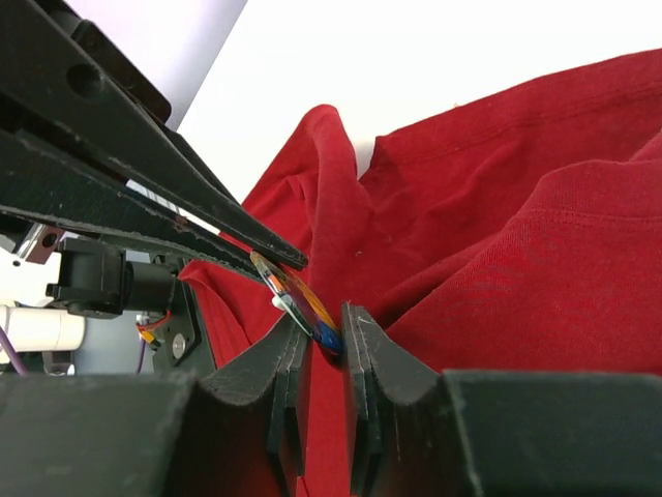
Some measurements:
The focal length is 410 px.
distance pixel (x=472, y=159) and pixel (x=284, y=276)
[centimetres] 18.8 centimetres
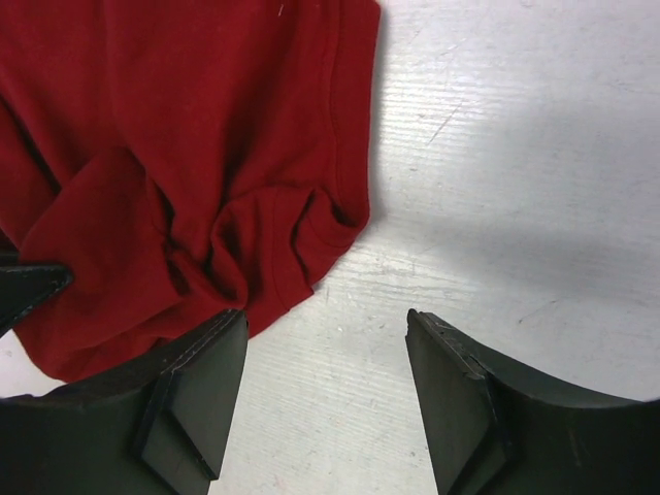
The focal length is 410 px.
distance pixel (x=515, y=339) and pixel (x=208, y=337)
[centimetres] 15.5 centimetres
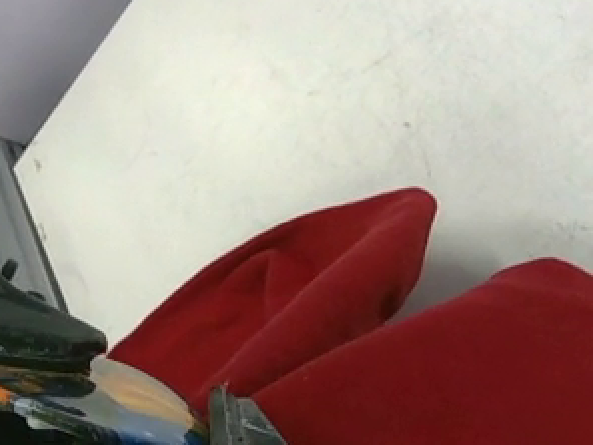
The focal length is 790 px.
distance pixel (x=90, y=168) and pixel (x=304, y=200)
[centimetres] 22.2 centimetres
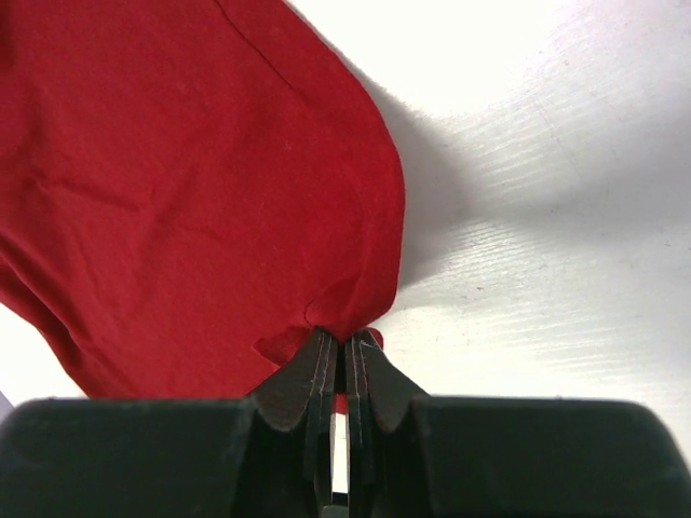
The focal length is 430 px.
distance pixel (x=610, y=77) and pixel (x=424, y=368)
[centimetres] 15.6 centimetres
